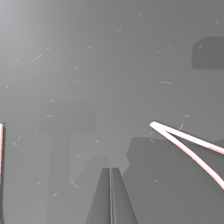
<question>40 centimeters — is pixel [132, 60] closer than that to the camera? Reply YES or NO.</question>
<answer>YES</answer>
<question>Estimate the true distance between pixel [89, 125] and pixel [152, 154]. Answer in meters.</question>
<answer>roughly 0.063 meters</answer>
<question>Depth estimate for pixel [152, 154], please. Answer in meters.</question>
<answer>roughly 0.156 meters</answer>
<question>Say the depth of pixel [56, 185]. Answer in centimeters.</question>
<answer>roughly 14.8 centimeters</answer>
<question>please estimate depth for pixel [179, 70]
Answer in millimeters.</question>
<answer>roughly 199 millimeters</answer>
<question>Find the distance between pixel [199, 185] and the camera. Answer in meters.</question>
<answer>roughly 0.143 meters</answer>
